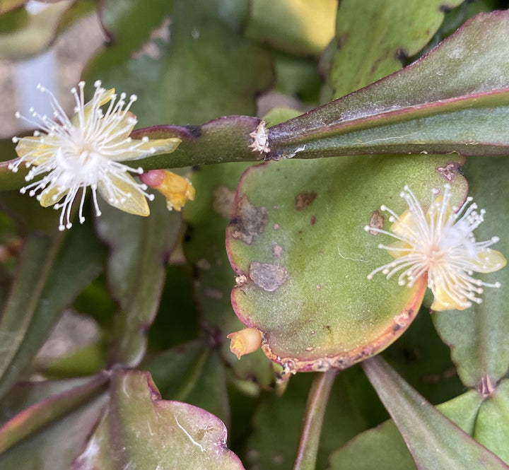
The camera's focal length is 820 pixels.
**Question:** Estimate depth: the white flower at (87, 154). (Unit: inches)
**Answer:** 4.2 inches

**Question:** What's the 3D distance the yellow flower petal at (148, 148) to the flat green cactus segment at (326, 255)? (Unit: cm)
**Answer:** 2.7 centimetres

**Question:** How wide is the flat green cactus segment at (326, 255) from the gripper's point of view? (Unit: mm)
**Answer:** 30 millimetres

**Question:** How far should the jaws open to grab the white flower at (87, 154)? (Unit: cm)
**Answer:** 2.2 centimetres

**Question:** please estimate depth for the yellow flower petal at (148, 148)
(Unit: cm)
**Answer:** 10.2 centimetres

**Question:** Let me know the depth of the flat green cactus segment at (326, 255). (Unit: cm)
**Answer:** 10.8 centimetres

